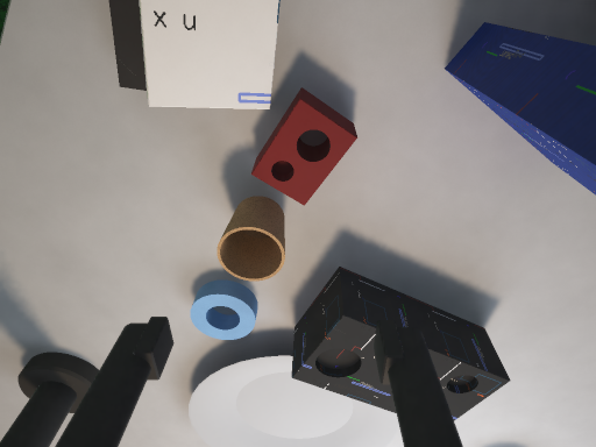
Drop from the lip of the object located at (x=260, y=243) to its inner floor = 4.7 cm
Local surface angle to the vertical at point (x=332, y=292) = 0 deg
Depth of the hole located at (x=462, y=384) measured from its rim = 0.8 cm
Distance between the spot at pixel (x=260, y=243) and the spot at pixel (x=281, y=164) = 7.7 cm
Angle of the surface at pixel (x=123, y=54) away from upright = 90 deg
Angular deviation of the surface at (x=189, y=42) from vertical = 67 deg
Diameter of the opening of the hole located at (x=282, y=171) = 1.5 cm
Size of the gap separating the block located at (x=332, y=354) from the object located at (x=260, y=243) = 6.0 cm
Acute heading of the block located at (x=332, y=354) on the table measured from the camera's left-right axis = 27 deg
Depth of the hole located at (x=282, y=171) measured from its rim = 1.2 cm
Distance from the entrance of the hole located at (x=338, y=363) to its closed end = 0.8 cm
